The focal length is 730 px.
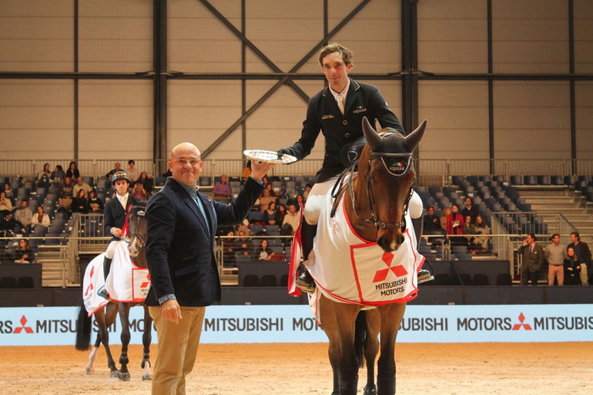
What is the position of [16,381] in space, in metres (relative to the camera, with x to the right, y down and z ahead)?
(-3.58, 2.35, 9.31)

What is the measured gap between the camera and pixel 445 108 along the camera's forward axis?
2528cm

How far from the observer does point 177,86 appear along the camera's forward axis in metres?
24.6

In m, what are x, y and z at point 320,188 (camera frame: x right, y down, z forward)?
(0.20, -0.08, 6.06)

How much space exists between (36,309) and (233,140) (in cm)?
1250

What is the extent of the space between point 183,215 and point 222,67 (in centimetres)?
2066

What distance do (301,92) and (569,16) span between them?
32.4ft

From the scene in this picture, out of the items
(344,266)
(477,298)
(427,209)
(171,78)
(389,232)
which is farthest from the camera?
(171,78)

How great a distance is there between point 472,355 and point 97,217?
10.5m

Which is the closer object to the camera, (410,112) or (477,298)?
(477,298)

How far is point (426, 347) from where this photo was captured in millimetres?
13055

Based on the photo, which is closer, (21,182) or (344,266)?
(344,266)

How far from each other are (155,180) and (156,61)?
4.20 metres

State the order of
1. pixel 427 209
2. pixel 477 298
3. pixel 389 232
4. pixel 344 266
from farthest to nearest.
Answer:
pixel 427 209 > pixel 477 298 > pixel 344 266 > pixel 389 232

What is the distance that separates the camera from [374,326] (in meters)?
6.52

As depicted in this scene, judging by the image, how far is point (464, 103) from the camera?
2538 cm

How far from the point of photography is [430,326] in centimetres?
1341

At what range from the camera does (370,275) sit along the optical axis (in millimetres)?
5309

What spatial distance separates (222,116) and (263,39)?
9.77ft

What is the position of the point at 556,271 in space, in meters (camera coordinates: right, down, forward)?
(5.80, 1.65, 16.27)

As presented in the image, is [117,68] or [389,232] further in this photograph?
[117,68]

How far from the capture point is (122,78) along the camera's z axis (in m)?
24.6

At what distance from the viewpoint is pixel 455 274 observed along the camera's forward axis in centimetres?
1591
